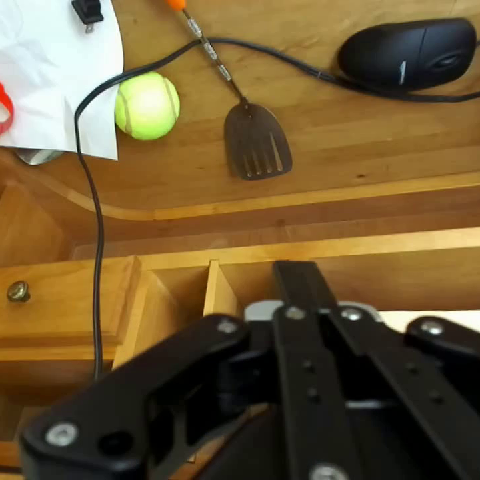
(1) For my lab report, what is the width of the tennis ball at (148, 99)? Tell me briefly.
Solution: Around 5.9 centimetres, I'd say.
(2) What's the distance to the tennis ball at (148, 99) from the camera position? Tell me briefly.
Solution: 44.0 centimetres from the camera.
